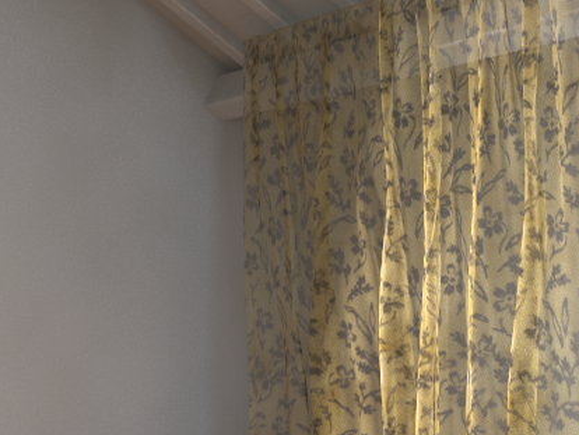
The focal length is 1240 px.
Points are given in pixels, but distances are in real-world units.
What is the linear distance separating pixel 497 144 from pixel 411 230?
1756 millimetres

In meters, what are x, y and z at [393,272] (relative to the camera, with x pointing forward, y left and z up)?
(23.49, -1.91, -1.02)

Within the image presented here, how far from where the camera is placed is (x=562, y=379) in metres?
12.9

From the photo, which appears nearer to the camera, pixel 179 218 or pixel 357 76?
pixel 179 218

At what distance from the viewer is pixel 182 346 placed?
5.93 meters

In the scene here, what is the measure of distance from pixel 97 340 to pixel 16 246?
0.59 m

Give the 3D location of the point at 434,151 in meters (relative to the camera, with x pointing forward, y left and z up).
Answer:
(22.44, -2.52, 1.16)

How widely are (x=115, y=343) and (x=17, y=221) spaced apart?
0.75 metres

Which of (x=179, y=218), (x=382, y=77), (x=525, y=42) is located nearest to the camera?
(x=179, y=218)

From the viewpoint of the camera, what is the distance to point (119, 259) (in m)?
5.74

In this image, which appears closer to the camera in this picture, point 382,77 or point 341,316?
point 341,316

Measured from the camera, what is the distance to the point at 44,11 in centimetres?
558

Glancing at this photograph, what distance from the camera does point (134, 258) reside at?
5796 millimetres

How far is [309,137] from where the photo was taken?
54.3ft

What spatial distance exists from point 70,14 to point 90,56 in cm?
21

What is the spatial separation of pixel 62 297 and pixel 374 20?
9612mm

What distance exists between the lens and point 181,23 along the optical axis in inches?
237

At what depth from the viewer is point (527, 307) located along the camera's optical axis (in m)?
21.3

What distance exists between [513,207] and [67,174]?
362 inches

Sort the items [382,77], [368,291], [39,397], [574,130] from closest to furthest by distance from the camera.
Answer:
[39,397], [574,130], [368,291], [382,77]

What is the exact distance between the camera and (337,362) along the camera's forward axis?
22.8 m

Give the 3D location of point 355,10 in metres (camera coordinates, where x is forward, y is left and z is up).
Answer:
(15.23, -0.78, 2.50)
